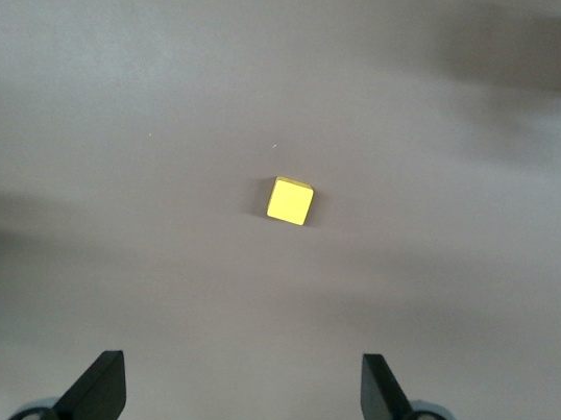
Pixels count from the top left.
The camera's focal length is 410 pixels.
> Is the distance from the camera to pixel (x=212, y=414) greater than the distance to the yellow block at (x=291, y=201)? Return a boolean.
true
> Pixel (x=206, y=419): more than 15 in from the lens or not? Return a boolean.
true
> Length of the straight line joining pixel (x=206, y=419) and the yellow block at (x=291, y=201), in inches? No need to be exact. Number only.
15
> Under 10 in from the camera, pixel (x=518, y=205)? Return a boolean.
false
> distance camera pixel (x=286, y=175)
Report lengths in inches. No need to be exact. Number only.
22
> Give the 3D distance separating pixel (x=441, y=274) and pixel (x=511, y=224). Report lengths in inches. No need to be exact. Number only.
5
